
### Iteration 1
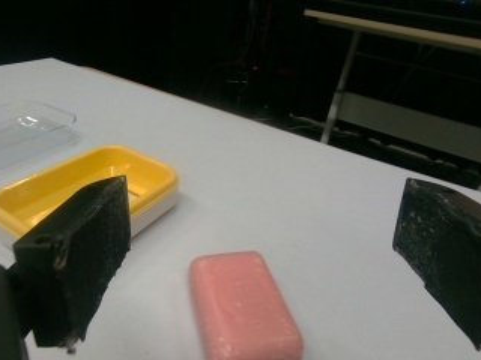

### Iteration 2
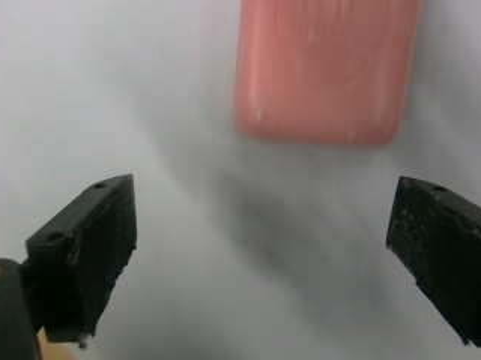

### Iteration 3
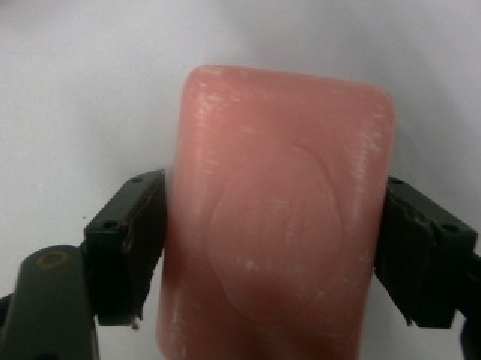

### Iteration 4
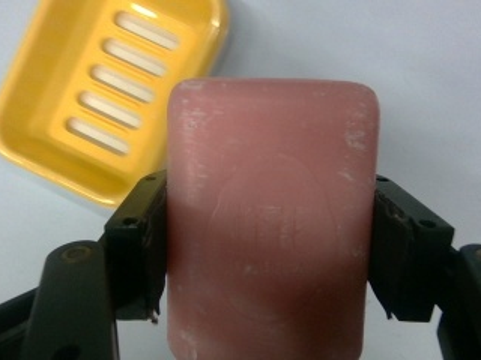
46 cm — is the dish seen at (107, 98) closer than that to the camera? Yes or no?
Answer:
yes
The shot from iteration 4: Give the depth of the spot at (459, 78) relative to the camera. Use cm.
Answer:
20.5 cm
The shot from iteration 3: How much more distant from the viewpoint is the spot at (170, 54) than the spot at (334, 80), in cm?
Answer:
3.5 cm
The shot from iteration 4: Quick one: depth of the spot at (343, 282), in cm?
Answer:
7.2 cm
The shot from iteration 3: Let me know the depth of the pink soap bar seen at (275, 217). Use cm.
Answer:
6.7 cm
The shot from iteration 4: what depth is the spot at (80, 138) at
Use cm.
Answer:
19.1 cm
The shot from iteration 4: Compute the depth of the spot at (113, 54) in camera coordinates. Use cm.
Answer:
19.0 cm
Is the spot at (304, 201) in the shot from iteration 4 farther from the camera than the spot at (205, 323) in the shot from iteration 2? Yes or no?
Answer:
no
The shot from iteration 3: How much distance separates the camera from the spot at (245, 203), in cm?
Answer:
6.6 cm
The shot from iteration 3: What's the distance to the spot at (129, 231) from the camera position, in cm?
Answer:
6.5 cm
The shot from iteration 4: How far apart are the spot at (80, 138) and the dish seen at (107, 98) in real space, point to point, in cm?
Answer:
2.9 cm
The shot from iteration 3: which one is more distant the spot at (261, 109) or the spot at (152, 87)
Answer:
the spot at (152, 87)
